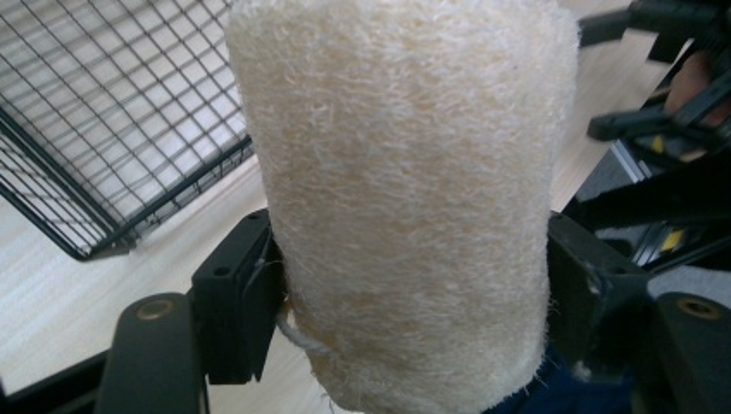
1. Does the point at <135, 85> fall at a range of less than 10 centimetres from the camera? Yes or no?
no
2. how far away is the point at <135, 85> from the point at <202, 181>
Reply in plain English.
Close to 6.5 centimetres.
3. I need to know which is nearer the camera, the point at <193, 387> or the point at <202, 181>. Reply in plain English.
The point at <193, 387> sits closer.
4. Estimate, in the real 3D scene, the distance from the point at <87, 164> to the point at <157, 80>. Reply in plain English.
Estimated: 6.1 centimetres.
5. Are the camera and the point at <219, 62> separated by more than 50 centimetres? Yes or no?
no
